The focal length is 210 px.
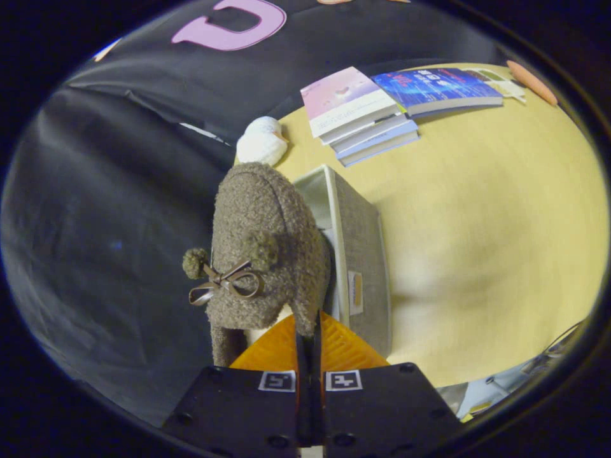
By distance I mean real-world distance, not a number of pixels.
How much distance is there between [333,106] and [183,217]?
572 millimetres

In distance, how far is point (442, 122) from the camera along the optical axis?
11.31 inches

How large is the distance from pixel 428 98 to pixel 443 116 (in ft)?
0.223

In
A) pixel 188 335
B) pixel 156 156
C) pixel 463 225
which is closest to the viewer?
pixel 463 225

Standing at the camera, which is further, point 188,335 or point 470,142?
point 188,335

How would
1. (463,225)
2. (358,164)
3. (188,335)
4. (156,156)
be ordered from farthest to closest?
(156,156) > (188,335) > (358,164) > (463,225)

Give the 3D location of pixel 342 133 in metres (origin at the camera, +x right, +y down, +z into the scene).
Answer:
(0.063, -0.192, 0.327)

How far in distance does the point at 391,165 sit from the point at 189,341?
0.754 m

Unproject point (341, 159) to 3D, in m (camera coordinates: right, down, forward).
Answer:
(0.068, -0.151, 0.374)

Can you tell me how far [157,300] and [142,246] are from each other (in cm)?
18.7

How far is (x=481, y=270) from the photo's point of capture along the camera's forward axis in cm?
20.6

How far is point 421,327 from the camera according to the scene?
23.3 cm

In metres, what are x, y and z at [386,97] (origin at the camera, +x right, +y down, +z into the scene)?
(0.135, -0.262, 0.268)

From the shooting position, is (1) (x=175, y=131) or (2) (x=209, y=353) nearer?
(2) (x=209, y=353)

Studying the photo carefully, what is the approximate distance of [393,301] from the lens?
0.273 meters

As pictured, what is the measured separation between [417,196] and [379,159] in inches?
4.52

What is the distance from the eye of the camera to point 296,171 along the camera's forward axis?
1.564 ft

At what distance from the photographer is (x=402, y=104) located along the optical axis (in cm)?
27.3

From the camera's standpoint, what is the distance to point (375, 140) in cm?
32.9

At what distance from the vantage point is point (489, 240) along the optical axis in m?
0.209

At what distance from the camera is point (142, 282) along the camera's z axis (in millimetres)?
446

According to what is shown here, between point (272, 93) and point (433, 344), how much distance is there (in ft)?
2.968
